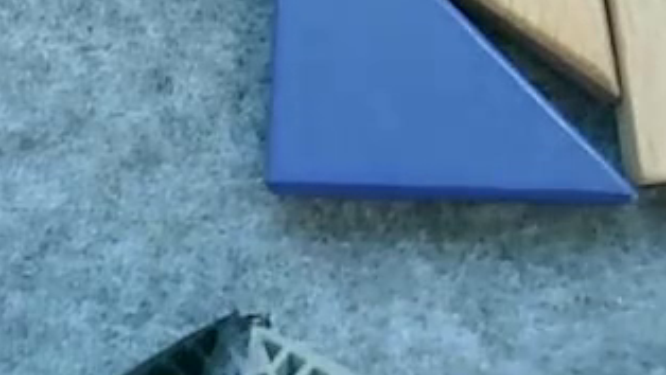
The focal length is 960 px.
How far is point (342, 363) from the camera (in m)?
0.129
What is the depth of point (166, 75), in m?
0.133
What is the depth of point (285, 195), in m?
0.131
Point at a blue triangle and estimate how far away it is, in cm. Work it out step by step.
Position in the image: (393, 90)
Edges: (287, 192), (465, 17)
Apparent size = sqrt((465 - 287)**2 + (192 - 17)**2) = 250 px
Actual size ~ 3.1 cm
Distance = focal length * actual size / apparent size = 960 * 3.1 / 250 = 11.9 cm
